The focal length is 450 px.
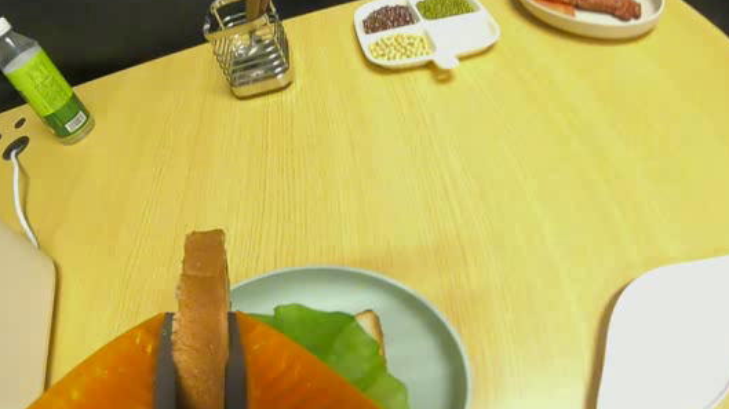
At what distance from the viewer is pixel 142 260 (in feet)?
1.212

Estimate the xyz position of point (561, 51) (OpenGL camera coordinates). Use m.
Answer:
(0.232, 0.173, -0.442)

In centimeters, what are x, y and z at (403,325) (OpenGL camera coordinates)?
(3.0, -9.1, -29.1)

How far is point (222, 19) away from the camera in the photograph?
0.486m

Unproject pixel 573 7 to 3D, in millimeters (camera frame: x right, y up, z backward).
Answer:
(279, 246, -462)

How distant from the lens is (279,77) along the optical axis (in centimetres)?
47.8

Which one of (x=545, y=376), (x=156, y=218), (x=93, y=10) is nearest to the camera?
(x=545, y=376)

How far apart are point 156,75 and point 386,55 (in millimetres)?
356

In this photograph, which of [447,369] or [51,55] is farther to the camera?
[51,55]

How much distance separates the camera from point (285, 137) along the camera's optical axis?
44.4cm

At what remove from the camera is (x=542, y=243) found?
1.046ft

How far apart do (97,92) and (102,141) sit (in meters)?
0.158

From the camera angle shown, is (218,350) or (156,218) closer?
(218,350)

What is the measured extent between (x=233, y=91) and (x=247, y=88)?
0.058 ft

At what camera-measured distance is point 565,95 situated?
0.401m

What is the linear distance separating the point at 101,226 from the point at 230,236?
15.4 centimetres

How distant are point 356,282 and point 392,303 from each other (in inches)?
1.16

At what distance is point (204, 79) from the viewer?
21.62 inches

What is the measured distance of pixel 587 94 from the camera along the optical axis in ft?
1.300

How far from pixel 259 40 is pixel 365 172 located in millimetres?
206

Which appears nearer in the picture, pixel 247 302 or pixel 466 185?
pixel 247 302

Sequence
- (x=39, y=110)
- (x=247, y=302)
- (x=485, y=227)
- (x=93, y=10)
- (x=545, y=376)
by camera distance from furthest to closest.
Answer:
(x=93, y=10), (x=39, y=110), (x=485, y=227), (x=247, y=302), (x=545, y=376)

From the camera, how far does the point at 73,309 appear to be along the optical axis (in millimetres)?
338
